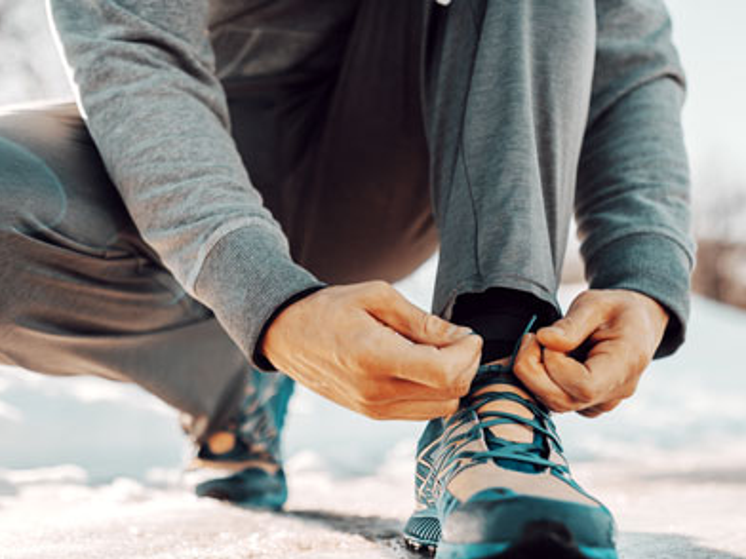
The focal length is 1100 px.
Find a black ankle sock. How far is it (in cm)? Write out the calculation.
Pixel: (501, 318)
Opposite edges: (451, 320), (556, 314)
Size in pixels = √((556 − 451)² + (320 − 314)²) = 105 px
Actual size ≈ 7.1 cm
Distance from the camera = focal length × actual size ÷ size in pixels = 1100 × 7.1 ÷ 105 = 74.4 cm
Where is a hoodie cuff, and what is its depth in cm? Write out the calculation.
Pixel: (250, 284)
Opposite edges: (242, 352), (261, 223)
Size in pixels = √((261 − 242)² + (352 − 223)²) = 130 px
Actual size ≈ 8.1 cm
Distance from the camera = focal length × actual size ÷ size in pixels = 1100 × 8.1 ÷ 130 = 68.5 cm
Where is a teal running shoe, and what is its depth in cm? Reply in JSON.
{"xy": [505, 489], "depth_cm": 63.4}
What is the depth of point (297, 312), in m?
0.648
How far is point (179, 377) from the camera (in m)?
1.030
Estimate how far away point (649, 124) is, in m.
0.855
